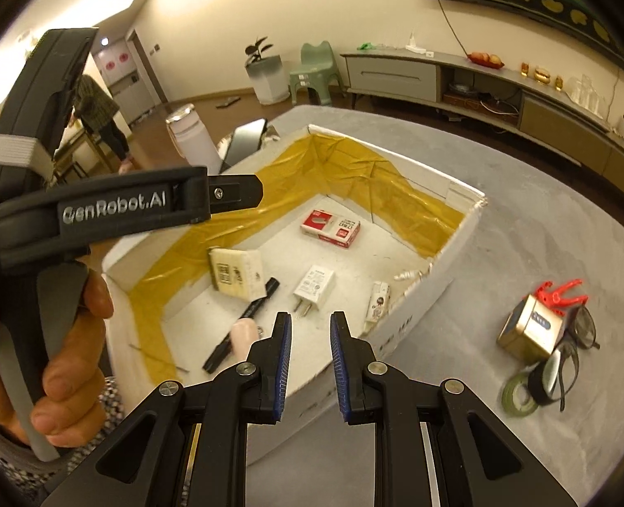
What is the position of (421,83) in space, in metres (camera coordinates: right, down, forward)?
(0.624, -0.965, 1.107)

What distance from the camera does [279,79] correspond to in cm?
187.9

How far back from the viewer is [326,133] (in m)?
0.267

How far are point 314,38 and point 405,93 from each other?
38.09 inches

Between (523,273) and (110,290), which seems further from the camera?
(523,273)

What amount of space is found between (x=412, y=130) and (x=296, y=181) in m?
0.312

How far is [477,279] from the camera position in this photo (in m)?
0.243

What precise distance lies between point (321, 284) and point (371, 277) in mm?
58

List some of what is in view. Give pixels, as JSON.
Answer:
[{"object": "gold tin", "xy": [531, 332]}, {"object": "red clip", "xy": [558, 292]}]

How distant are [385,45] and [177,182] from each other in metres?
1.933

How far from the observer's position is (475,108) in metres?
1.021

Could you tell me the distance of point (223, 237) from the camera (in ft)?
0.975

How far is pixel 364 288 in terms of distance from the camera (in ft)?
0.887

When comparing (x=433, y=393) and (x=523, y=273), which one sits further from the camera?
(x=523, y=273)

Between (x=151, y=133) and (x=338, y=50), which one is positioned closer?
(x=338, y=50)

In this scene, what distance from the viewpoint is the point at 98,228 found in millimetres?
53

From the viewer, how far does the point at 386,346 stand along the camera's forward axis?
173mm

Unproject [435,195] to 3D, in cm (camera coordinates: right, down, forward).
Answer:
(10.8, -5.0, 19.8)
